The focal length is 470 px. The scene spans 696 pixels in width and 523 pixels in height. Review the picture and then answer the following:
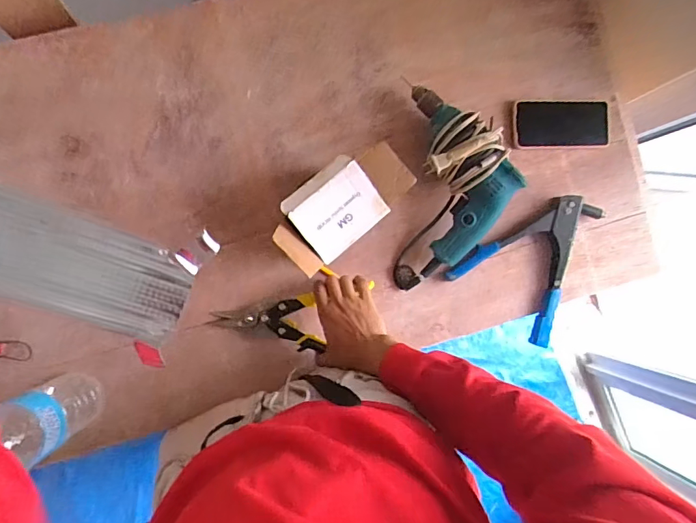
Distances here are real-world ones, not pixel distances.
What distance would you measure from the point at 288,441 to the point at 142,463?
428 millimetres

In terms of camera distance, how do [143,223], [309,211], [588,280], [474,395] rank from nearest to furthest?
1. [474,395]
2. [309,211]
3. [143,223]
4. [588,280]

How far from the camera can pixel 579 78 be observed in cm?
78.2

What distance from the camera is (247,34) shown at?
0.728 metres

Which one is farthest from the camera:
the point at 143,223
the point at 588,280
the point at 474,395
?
the point at 588,280

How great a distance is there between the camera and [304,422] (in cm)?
44.9

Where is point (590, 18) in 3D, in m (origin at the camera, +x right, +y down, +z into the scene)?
(0.402, -0.401, 0.786)

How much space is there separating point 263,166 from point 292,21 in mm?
232

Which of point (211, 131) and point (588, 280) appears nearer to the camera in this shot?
point (211, 131)

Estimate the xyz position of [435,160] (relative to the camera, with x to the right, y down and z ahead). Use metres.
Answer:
(0.123, -0.140, 0.663)

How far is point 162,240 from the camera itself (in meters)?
0.712

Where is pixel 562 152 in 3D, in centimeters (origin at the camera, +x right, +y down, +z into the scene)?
(35.2, -17.9, 78.1)

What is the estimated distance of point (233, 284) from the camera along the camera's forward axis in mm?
724

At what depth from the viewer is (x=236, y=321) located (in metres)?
0.710

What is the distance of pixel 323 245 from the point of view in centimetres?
64.5

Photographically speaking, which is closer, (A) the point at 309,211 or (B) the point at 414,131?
(A) the point at 309,211

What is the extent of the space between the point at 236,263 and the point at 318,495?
0.434 metres

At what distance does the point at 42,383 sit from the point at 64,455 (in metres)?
0.108

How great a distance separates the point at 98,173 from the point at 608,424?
172.0cm

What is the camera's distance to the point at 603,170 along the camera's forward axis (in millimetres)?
786

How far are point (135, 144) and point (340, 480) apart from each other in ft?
1.879

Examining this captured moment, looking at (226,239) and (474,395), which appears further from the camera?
(226,239)

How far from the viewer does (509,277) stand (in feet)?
2.544
